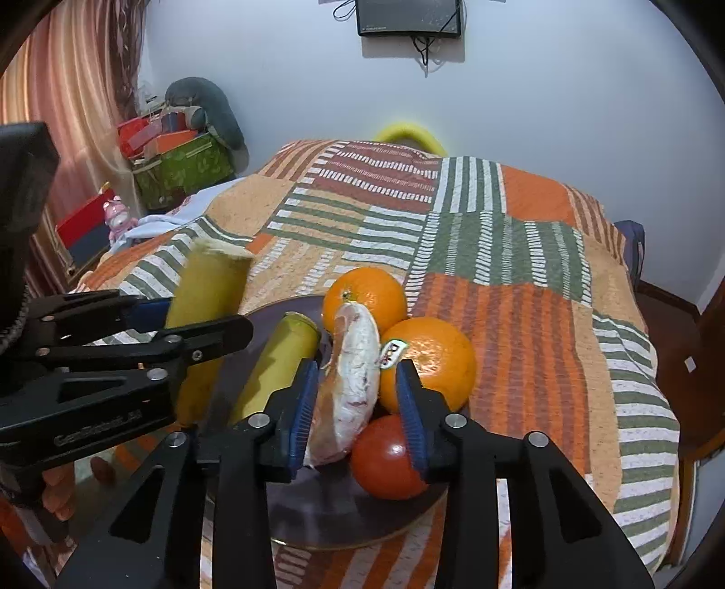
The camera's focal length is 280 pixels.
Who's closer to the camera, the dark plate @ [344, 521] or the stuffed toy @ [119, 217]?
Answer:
That's the dark plate.
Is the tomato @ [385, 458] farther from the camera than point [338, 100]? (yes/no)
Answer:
No.
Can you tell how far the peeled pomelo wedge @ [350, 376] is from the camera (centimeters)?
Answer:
Around 13.9 cm.
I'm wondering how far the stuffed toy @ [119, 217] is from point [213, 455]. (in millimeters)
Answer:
~960 mm
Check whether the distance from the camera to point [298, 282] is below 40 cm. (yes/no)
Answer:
Yes.
